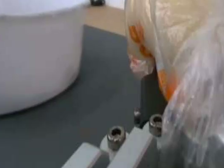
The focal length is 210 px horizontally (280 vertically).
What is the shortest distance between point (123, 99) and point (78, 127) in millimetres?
78

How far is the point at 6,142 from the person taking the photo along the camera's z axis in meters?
0.264

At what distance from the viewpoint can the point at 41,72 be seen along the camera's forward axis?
0.877 ft

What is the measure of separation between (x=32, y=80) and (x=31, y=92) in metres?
0.016

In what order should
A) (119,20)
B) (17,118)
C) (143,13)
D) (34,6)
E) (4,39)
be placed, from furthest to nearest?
(119,20) > (34,6) > (17,118) > (4,39) > (143,13)

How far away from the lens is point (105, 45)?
49.5 centimetres

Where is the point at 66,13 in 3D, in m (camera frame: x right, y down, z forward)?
(-0.053, -0.064, 0.257)

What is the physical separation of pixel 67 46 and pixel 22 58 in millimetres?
57

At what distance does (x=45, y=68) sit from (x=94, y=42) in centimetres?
24.5

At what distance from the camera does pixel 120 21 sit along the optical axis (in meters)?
0.674

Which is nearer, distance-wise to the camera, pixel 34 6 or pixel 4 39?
pixel 4 39

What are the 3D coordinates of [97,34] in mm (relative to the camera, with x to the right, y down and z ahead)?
(-35, -99, 555)

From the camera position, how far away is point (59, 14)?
25.0 centimetres

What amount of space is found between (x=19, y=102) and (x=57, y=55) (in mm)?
63

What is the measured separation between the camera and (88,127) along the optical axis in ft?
0.910

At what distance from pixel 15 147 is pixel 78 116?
0.254 feet

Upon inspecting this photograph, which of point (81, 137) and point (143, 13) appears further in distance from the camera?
point (81, 137)

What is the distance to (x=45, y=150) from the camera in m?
0.252

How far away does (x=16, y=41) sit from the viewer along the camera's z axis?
0.232 meters

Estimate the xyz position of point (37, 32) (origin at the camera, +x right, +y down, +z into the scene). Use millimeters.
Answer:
(-80, -42, 240)

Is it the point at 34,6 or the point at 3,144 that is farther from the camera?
the point at 34,6

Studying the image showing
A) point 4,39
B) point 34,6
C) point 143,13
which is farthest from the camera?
point 34,6

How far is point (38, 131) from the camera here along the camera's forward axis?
0.905ft
